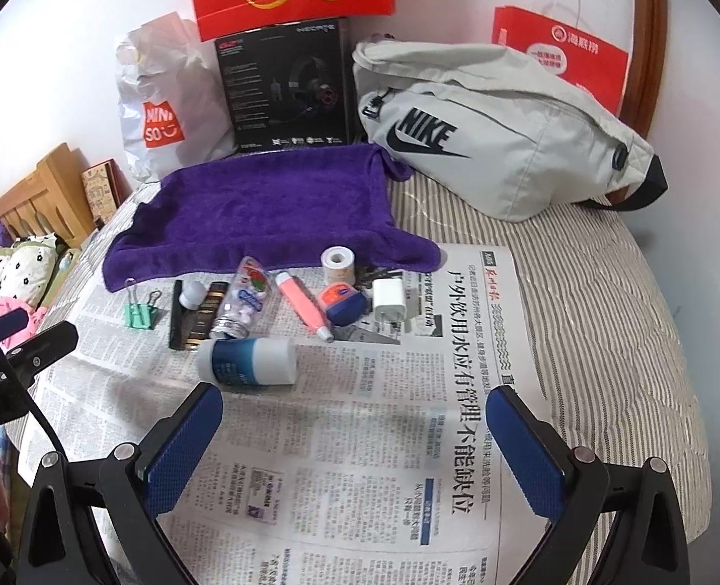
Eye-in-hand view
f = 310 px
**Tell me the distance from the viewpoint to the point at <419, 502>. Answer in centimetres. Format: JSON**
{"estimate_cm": 16.8}

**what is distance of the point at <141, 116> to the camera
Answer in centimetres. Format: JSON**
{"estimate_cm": 37.7}

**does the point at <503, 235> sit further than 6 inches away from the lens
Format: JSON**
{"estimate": true}

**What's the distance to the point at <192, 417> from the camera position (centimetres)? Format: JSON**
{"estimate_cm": 8.1}

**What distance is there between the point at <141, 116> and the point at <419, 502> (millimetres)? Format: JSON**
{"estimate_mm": 654}

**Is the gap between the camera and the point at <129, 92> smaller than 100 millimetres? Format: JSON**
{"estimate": false}

